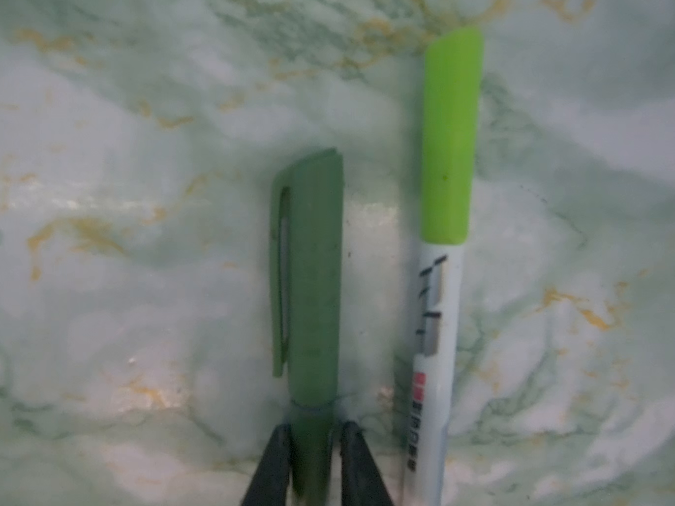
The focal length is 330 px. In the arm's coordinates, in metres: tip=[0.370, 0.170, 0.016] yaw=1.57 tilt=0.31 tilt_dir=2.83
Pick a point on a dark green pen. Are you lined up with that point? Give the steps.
Dark green pen: pixel (308, 383)
Going straight down, the gripper lands at: (310, 441)
Gap right in the image: about -0.001 m
Gap up in the image: about 0.024 m
Image right, in the arm's axes = (cos(yaw), sin(yaw)) = (cos(1.57), sin(1.57)) = (0.001, 1.000)
Image up, in the arm's axes = (-sin(yaw), cos(yaw)) = (-1.000, 0.001)
Move = gap right * image right + gap up * image up = -0.001 * (0.001, 1.000) + 0.024 * (-1.000, 0.001) = (-0.024, -0.001) m
Target = tip + move = (0.370, 0.170) + (-0.024, -0.001) = (0.346, 0.169) m
Length of the move = sqrt((-0.024)^2 + (-0.001)^2) = 0.024 m
Lined up (within 0.02 m)? 0.024 >= 0.02, so no
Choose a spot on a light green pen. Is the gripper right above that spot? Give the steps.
Light green pen: pixel (456, 53)
Going straight down, the gripper lands at: (310, 441)
Gap right in the image: about 0.030 m
Gap up in the image: about 0.093 m
Image right, in the arm's axes = (cos(yaw), sin(yaw)) = (cos(1.57), sin(1.57)) = (0.001, 1.000)
Image up, in the arm's axes = (-sin(yaw), cos(yaw)) = (-1.000, 0.001)
Move = gap right * image right + gap up * image up = 0.030 * (0.001, 1.000) + 0.093 * (-1.000, 0.001) = (-0.093, 0.030) m
Target = tip + move = (0.370, 0.170) + (-0.093, 0.030) = (0.277, 0.200) m
Length of the move = sqrt((-0.093)^2 + 0.030^2) = 0.098 m
Lined up (within 0.02 m)? 0.098 >= 0.02, so no
